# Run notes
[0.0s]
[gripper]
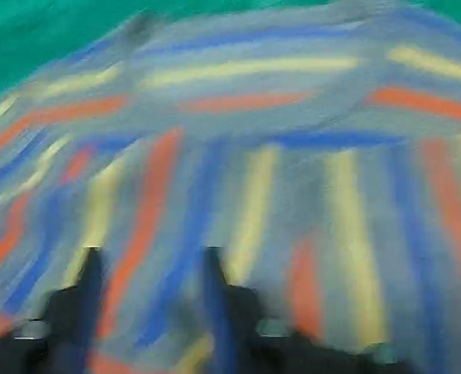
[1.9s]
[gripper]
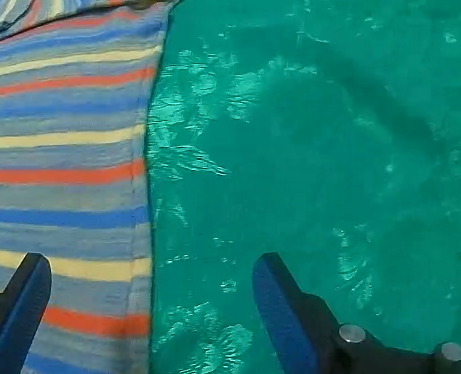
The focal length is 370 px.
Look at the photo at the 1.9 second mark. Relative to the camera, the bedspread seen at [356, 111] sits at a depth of 21 centimetres.
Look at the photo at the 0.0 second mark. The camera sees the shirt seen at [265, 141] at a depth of 19 centimetres.
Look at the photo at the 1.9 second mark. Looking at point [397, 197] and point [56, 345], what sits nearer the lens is point [56, 345].
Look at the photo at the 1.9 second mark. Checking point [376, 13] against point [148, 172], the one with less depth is point [148, 172].
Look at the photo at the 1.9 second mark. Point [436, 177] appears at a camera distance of 18 centimetres.
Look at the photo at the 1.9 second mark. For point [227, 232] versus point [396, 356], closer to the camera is point [396, 356].
